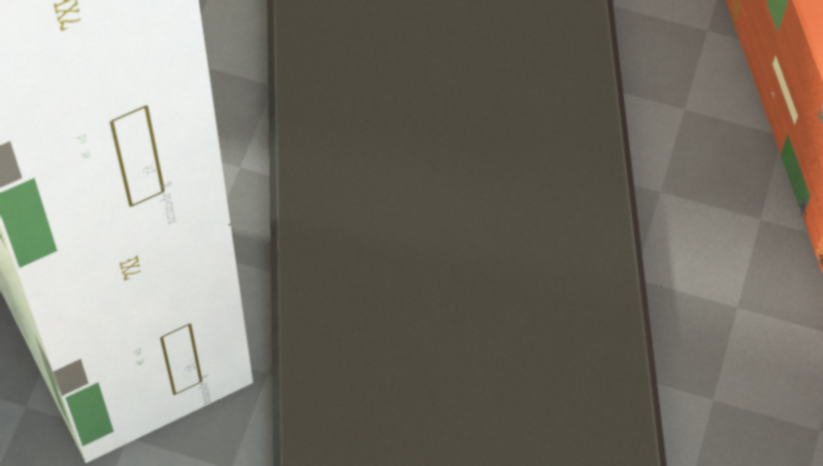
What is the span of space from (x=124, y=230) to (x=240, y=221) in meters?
0.09

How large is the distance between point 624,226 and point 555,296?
0.86 inches

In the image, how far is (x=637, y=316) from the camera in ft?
1.29

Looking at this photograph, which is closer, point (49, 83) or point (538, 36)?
point (49, 83)

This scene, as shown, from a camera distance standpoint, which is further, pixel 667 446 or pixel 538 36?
pixel 538 36

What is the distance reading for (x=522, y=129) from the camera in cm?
41.3

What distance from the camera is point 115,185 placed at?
1.001 ft

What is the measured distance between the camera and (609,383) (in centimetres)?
38.5

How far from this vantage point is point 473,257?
15.66 inches

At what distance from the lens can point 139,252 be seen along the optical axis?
1.070ft

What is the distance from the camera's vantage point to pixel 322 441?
378 millimetres

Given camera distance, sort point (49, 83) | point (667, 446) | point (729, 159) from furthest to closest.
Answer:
point (729, 159) → point (667, 446) → point (49, 83)

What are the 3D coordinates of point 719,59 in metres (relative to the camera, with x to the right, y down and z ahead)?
(0.068, -0.038, 0.432)

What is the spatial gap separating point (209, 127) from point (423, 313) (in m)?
0.10

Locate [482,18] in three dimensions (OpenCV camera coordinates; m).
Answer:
(0.016, -0.047, 0.426)

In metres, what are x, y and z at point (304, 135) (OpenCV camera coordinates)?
(-0.023, -0.021, 0.411)

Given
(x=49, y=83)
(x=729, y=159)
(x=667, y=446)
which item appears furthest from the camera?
(x=729, y=159)

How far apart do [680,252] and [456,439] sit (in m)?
0.07

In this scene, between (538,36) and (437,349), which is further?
(538,36)

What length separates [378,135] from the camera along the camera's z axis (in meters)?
0.41

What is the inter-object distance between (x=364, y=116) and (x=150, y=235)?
0.10 metres

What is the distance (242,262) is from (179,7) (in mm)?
136

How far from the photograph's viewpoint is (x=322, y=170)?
1.336 feet
